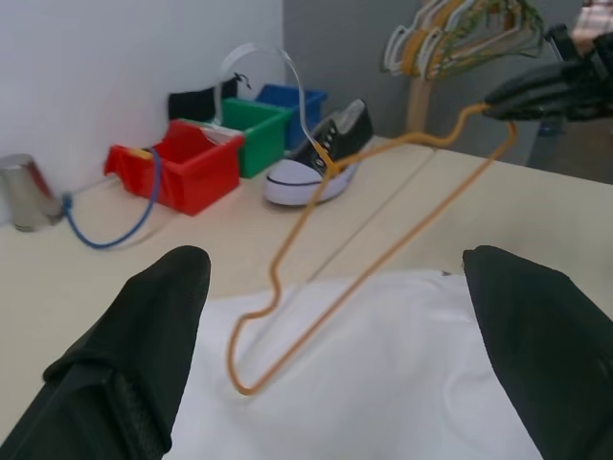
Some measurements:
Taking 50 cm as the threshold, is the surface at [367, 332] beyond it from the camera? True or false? False
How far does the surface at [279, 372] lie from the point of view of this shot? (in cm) 29.1
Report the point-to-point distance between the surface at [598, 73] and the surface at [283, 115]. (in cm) 42.2
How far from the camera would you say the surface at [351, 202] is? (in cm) 50.8
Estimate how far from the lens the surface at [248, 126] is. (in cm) 64.3
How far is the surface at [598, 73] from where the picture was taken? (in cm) 24.2
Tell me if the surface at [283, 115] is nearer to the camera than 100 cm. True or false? True
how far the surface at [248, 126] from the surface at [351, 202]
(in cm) 25.2
